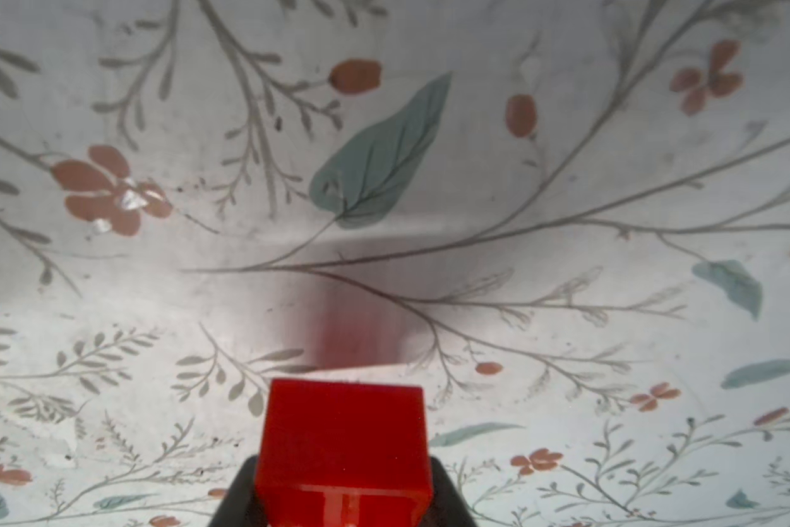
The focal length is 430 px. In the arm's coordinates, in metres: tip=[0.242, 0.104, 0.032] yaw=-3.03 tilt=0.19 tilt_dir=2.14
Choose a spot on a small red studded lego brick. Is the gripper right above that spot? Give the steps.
Small red studded lego brick: at (344, 449)
Going straight down, the gripper lands at: (350, 481)
Gap right in the picture: about -0.001 m
Gap up in the picture: about 0.017 m
Picture right, in the arm's axes = (cos(yaw), sin(yaw)) = (cos(-3.03), sin(-3.03)) = (-0.994, -0.111)
Picture up, in the arm's axes = (-sin(yaw), cos(yaw)) = (0.111, -0.994)
Move = gap right * picture right + gap up * picture up = -0.001 * (-0.994, -0.111) + 0.017 * (0.111, -0.994) = (0.003, -0.017) m
Target = tip + move = (0.242, 0.104) + (0.003, -0.017) = (0.245, 0.087) m
Length of the move = sqrt(0.003^2 + (-0.017)^2) = 0.017 m
Lined up (within 0.02 m)? 0.017 < 0.02, so yes
